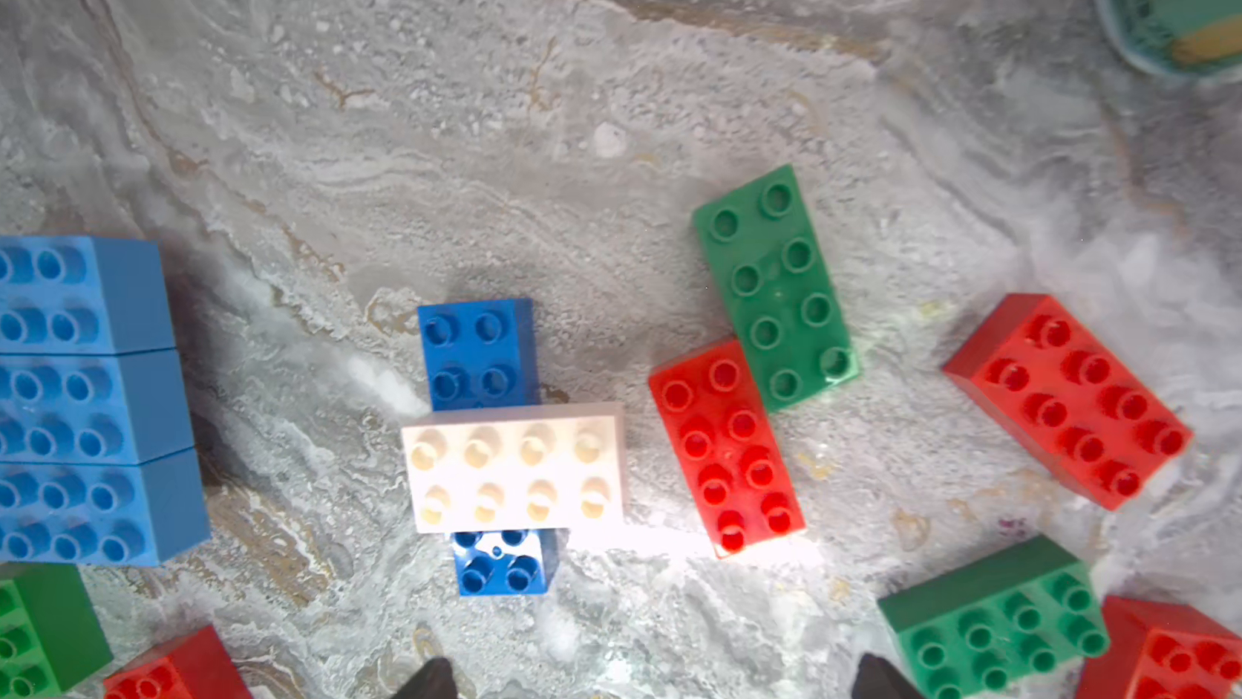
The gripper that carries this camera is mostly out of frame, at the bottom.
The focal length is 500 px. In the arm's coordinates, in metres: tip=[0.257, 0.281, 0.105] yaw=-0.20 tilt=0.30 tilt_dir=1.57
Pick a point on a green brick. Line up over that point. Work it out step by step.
Green brick: pixel (998, 620)
Where the gripper would land: (668, 502)
Gap right in the image ≈ 0.113 m
Gap up in the image ≈ -0.029 m
Image right, in the arm's axes = (cos(yaw), sin(yaw)) = (cos(-0.20), sin(-0.20)) = (0.980, -0.199)
Image up, in the arm's axes = (-sin(yaw), cos(yaw)) = (0.199, 0.980)
Move = gap right × image right + gap up × image up = 0.113 × (0.980, -0.199) + (-0.029) × (0.199, 0.980) = (0.105, -0.051) m
Target = tip + move = (0.257, 0.281) + (0.105, -0.051) = (0.362, 0.230) m
Length of the move = √(0.105² + (-0.051)²) = 0.117 m
Already lined up (within 0.02 m)? 0.117 ≥ 0.02, so no
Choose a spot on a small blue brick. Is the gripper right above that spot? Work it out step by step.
Small blue brick: pixel (117, 509)
Where the gripper would land: (668, 502)
Gap right in the image ≈ -0.168 m
Gap up in the image ≈ 0.009 m
Image right, in the arm's axes = (cos(yaw), sin(yaw)) = (cos(-0.20), sin(-0.20)) = (0.980, -0.199)
Image up, in the arm's axes = (-sin(yaw), cos(yaw)) = (0.199, 0.980)
Move = gap right × image right + gap up × image up = -0.168 × (0.980, -0.199) + 0.009 × (0.199, 0.980) = (-0.163, 0.042) m
Target = tip + move = (0.257, 0.281) + (-0.163, 0.042) = (0.094, 0.323) m
Length of the move = √((-0.163)² + 0.042²) = 0.168 m
Lined up (within 0.02 m)? 0.168 ≥ 0.02, so no
